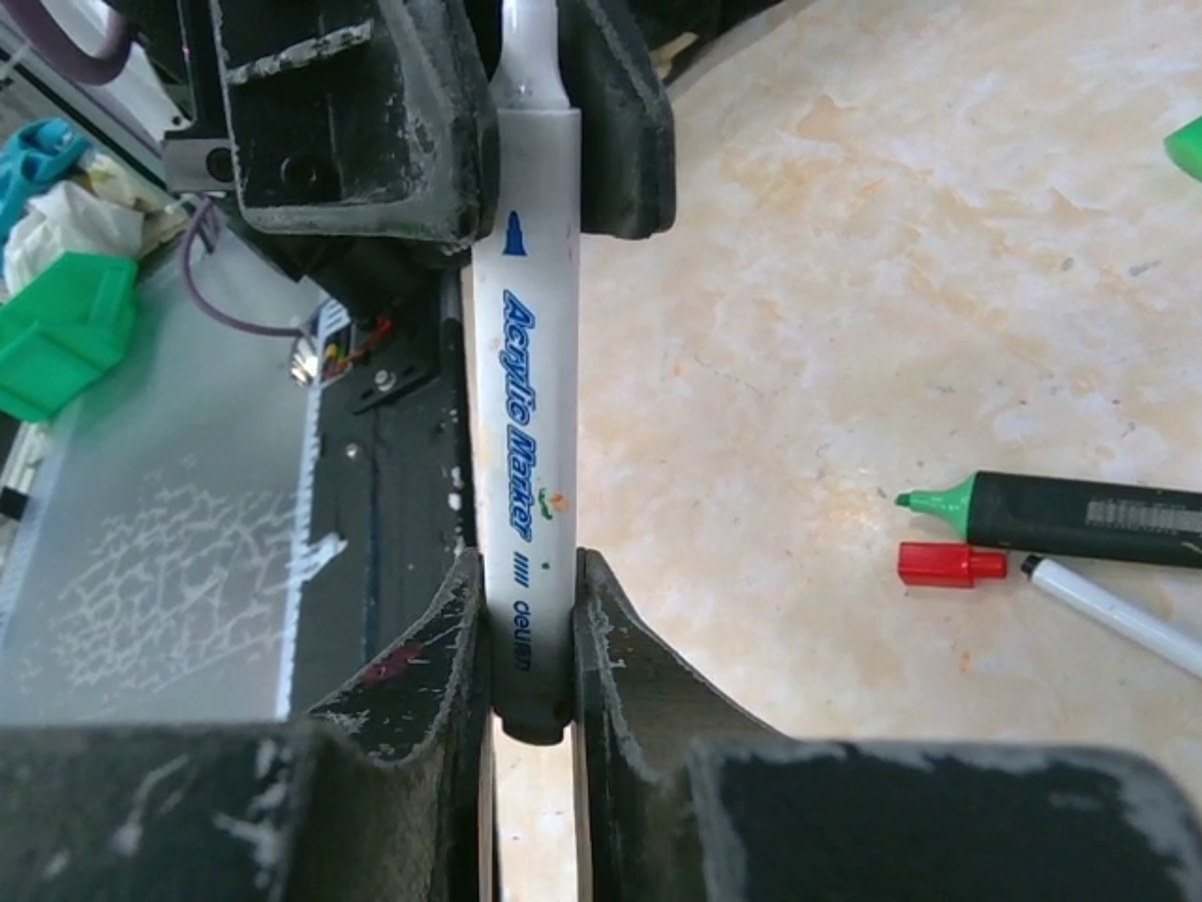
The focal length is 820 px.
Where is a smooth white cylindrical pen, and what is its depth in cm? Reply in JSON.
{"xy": [526, 254], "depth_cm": 9.1}
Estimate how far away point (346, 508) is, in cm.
49.1
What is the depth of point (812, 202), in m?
0.41
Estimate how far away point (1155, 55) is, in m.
0.34
